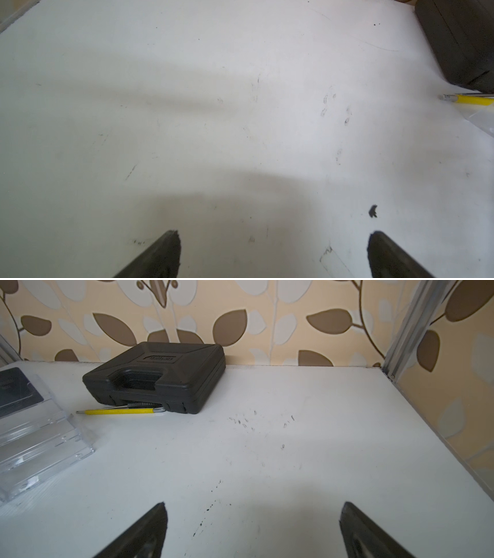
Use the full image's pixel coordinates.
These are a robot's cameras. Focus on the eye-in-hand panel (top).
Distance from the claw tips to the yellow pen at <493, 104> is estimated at 33 centimeters.
